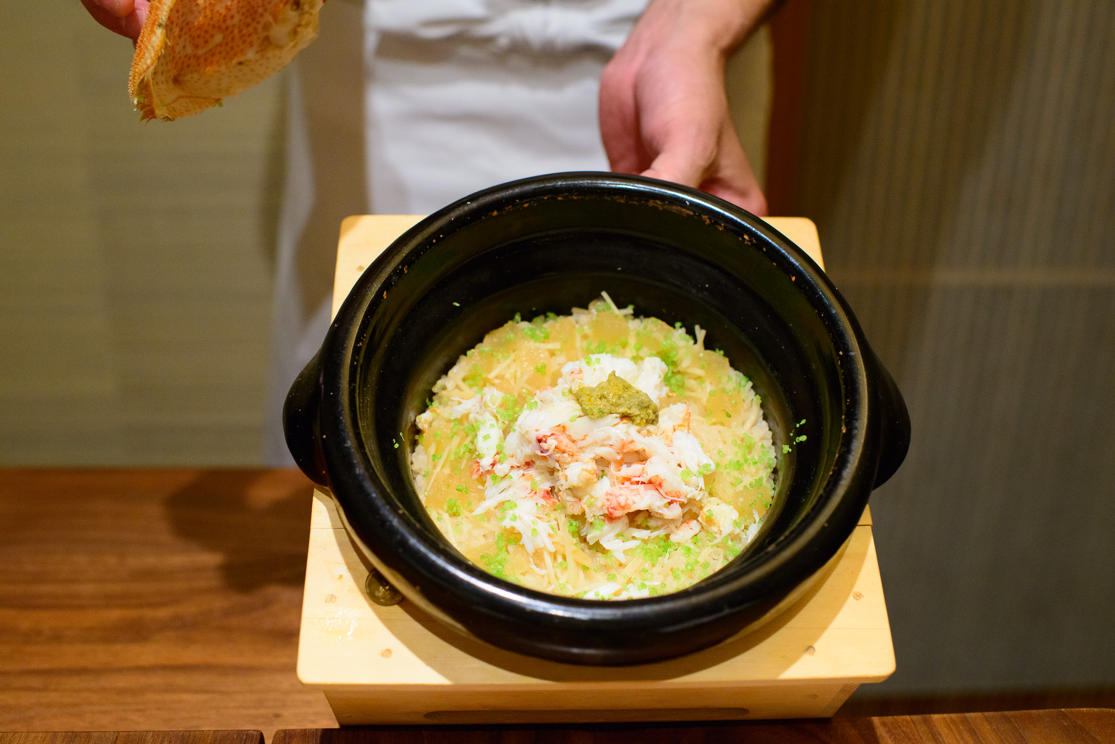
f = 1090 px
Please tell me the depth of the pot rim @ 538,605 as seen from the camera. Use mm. 444
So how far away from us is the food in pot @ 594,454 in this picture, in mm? 540
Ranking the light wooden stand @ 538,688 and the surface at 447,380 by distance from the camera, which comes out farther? surface at 447,380
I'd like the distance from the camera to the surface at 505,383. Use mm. 593
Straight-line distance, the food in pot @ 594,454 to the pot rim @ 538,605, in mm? 113
